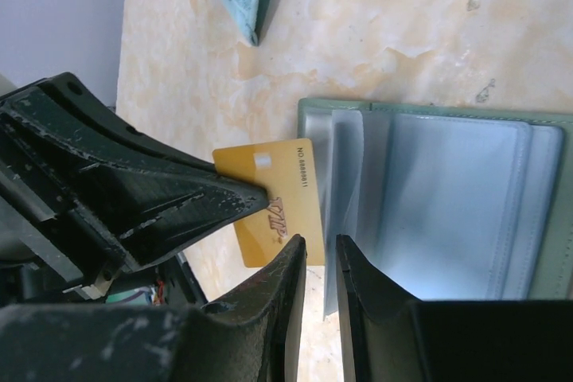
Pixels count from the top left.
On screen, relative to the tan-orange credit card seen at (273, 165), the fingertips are lower.
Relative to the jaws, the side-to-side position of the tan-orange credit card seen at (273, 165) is 2.8cm to the left.
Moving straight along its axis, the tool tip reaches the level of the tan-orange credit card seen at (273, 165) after 5.4cm.
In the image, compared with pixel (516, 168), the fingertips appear lower.
